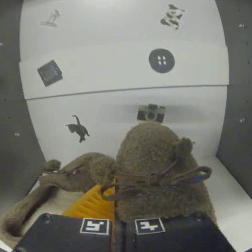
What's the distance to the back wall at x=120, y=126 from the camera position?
247 mm
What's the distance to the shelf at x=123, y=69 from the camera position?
215 mm
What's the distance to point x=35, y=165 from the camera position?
252 mm
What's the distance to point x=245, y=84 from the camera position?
176 mm
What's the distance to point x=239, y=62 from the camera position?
177 mm
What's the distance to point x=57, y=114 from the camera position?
242 mm
